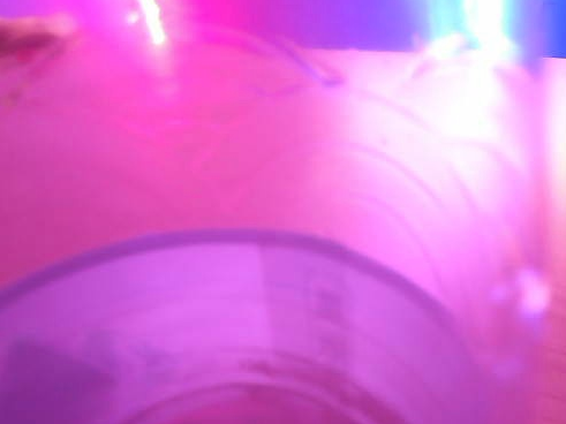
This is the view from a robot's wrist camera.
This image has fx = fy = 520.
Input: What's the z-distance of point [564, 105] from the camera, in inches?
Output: 16.3 in
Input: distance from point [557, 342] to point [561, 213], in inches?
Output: 4.1 in
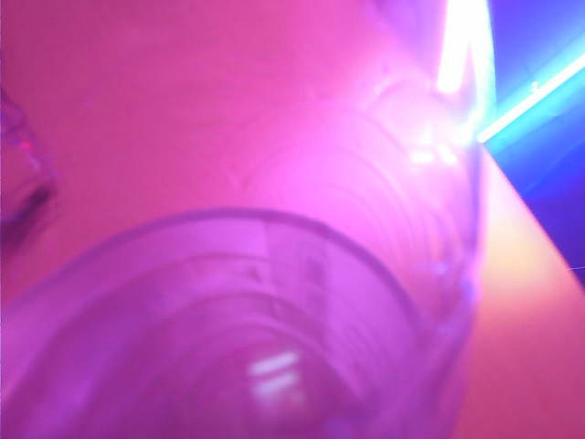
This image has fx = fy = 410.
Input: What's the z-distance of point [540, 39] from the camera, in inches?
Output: 55.6 in
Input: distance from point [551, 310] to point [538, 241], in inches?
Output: 3.5 in
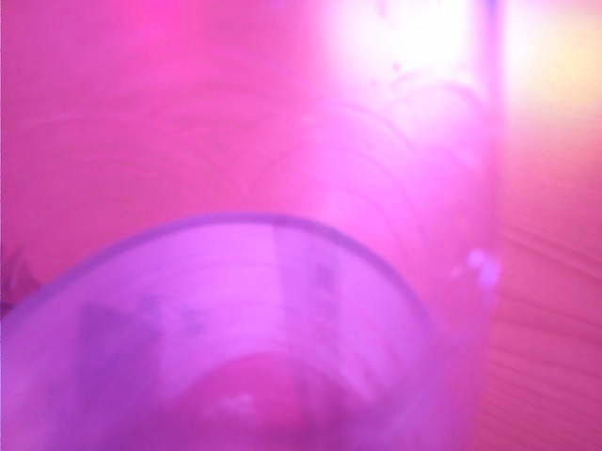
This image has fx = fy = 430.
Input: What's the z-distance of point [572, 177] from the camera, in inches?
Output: 9.7 in
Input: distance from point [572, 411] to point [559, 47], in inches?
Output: 11.4 in
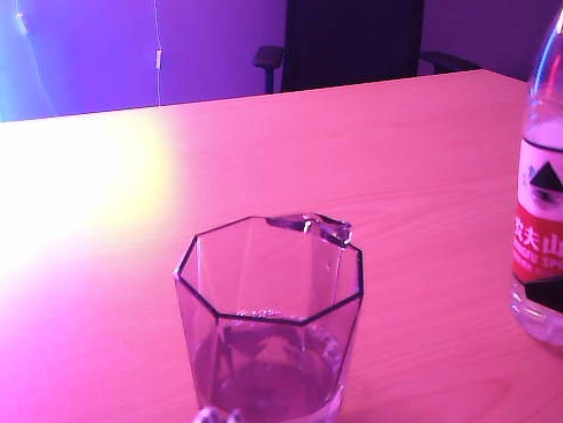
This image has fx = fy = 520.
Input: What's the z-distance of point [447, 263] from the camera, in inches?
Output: 16.3 in
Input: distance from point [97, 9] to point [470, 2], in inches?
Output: 52.9 in
